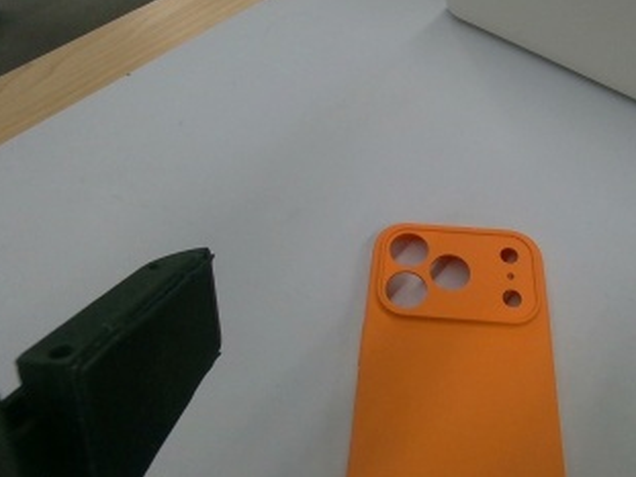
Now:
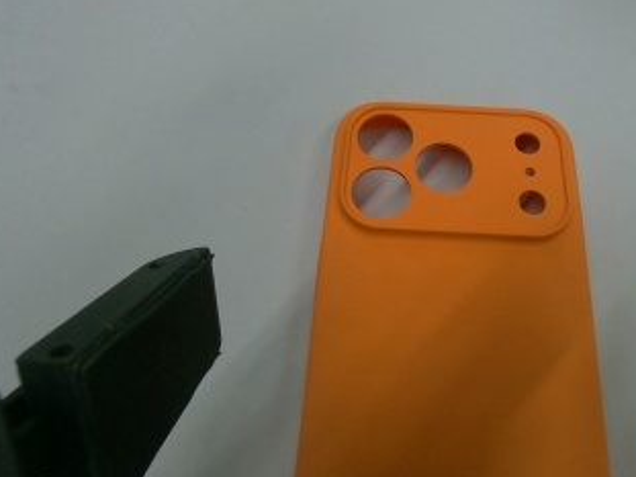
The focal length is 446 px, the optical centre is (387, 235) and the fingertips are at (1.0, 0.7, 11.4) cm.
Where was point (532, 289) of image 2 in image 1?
[512, 361]
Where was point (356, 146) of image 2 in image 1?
[389, 255]
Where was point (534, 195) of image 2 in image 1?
[514, 293]
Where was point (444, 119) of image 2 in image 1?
[451, 237]
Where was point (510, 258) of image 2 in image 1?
[497, 338]
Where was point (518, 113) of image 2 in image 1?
[503, 233]
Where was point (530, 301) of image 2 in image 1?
[510, 370]
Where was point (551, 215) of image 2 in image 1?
[525, 308]
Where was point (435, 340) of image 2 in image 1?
[443, 396]
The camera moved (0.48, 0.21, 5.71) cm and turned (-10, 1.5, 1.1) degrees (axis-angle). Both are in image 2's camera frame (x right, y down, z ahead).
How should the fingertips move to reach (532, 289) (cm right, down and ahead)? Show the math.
Match in image 1: (512, 361)
Lens distortion: small
With the camera's turn undone = (512, 361) rotated by (10, -1.5, -1.1) degrees = (497, 277)
Parallax in x = 497 − 532 = -35 px
Pixels from centre = 497 − 387 = 110 px
Depth = (focal length × move right − pixels from centre × move ahead) ÷ parallax = (446 × 0.48 − 110 × 5.71) ÷ (-35) = (214.08 − 628.1) ÷ (-35) = -414.02 ÷ (-35) = 11.8 cm
Right of the camera = (x − centre x) × depth ÷ focal length = (532 − 387) × 11.8 ÷ 446 = 3.8 cm
Down from the camera = (y − centre y) × depth ÷ focal length = (289 − 235) × 11.8 ÷ 446 = 1.4 cm
Offset = (right, down, depth) − fingertips = (3.8, 1.4, 11.8) − (1.0, 0.7, 11.4) = (2.8, 0.7, 0.4) cm
Between the fingers? maybe
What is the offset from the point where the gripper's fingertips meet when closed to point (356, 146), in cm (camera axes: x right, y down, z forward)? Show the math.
Match in image 1: (389, 255)
Lens distortion: small
With the camera's turn undone = (389, 255) rotated by (10, -1.5, -1.1) degrees = (377, 177)
Parallax in y = 177 − 146 = 31 px
Pixels from centre = 177 − 235 = -58 px
Depth = (focal length × move down − pixels from centre × move ahead) ÷ parallax = (446 × 0.21 − (-58) × 5.71) ÷ 31 = (93.66 − (-331.18)) ÷ 31 = 424.84 ÷ 31 = 13.7 cm
Right of the camera = (x − centre x) × depth ÷ focal length = (356 − 387) × 13.7 ÷ 446 = -1.0 cm
Down from the camera = (y − centre y) × depth ÷ focal length = (146 − 235) × 13.7 ÷ 446 = -2.7 cm
Offset = (right, down, depth) − fingertips = (-1.0, -2.7, 13.7) − (1.0, 0.7, 11.4) = (-2.0, -3.4, 2.3) cm
Between the fingers? no
